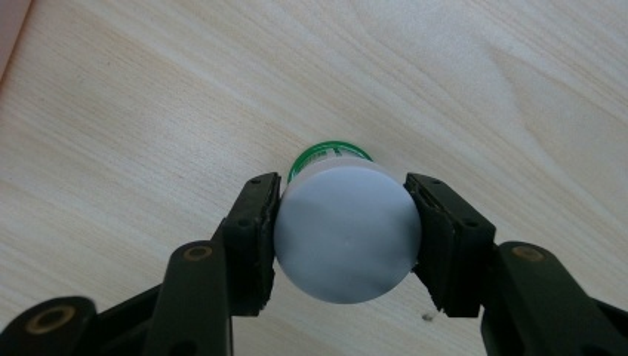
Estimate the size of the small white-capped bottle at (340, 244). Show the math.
Physical size ≈ 3.8 cm
Edges: (315, 297), (380, 166)
Apparent size = √((380 − 315)² + (297 − 166)²) = 146 px
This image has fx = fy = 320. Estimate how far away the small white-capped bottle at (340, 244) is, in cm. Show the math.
Depth = focal length × physical size ÷ apparent size = 320 × 3.8 ÷ 146 = 8.3 cm
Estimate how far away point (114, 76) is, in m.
0.13
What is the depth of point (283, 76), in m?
0.13
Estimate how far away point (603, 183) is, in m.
0.14
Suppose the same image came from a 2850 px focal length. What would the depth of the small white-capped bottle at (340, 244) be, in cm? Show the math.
Depth = focal length × physical size ÷ apparent size = 2850 × 3.8 ÷ 146 = 74.2 cm
